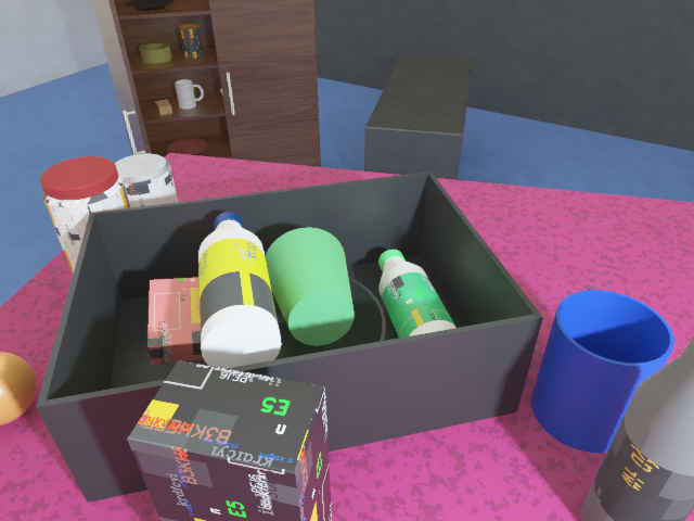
Question: Which is closer: the cup at (311, 284), the mug at (592, 383)?
A. the mug
B. the cup
Answer: A.

Question: Let me check the distance from the cup at (311, 284) to the mug at (592, 383).
A. 12.4 cm
B. 24.8 cm
Answer: B.

Question: distance camera the spot at (604, 283)
A. 140.8 cm
B. 66.2 cm
C. 299.4 cm
Answer: B.

Question: Please tell me the depth of the bottle at (410, 297) as seen from the camera.
A. 55.7 cm
B. 13.3 cm
C. 27.2 cm
Answer: A.

